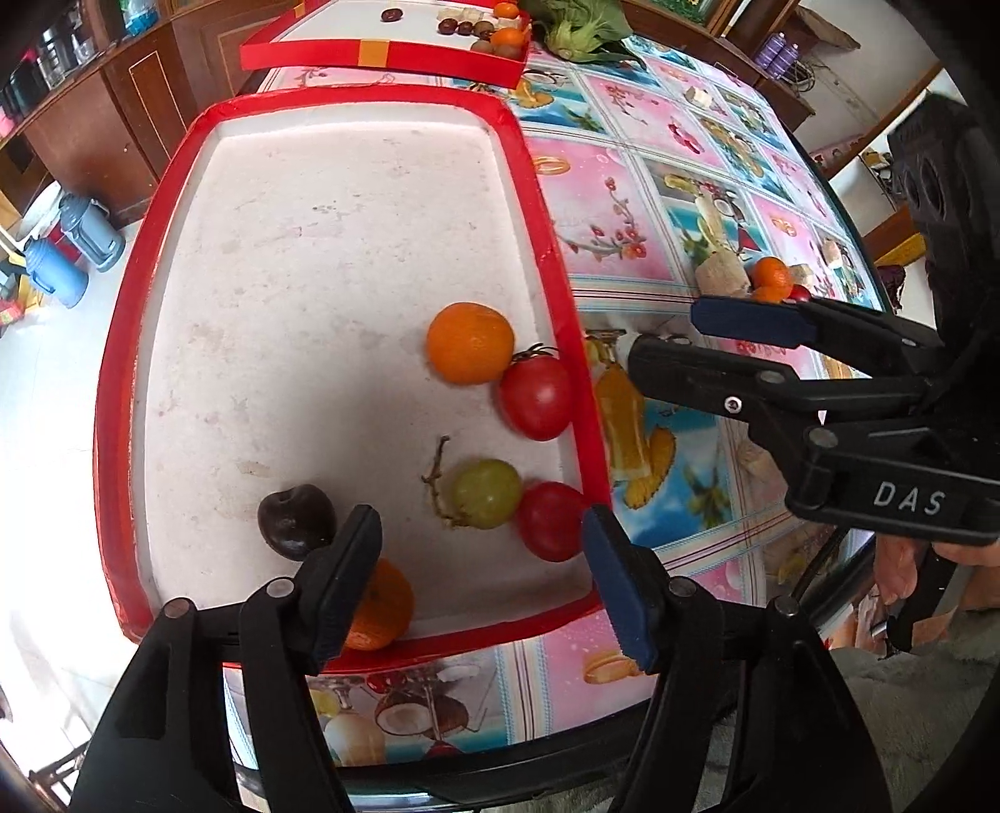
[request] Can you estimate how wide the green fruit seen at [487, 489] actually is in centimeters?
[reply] 2.7 cm
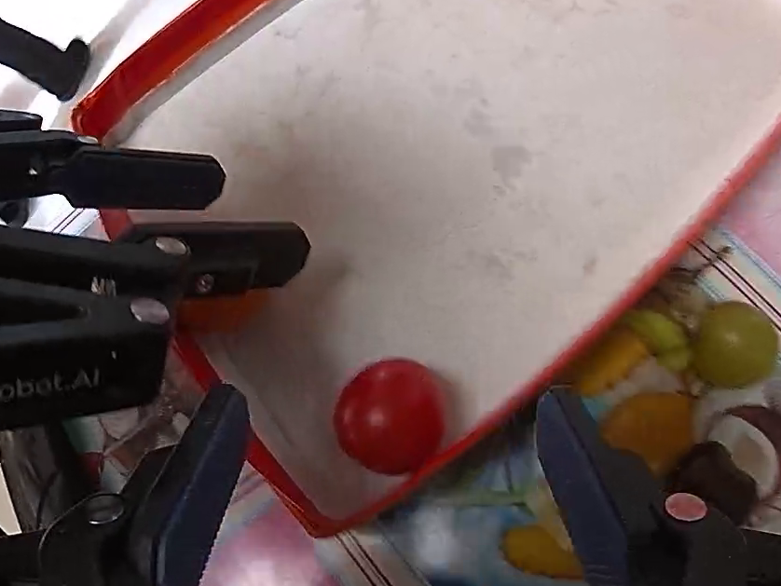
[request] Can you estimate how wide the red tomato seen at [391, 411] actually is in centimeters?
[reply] 2.9 cm
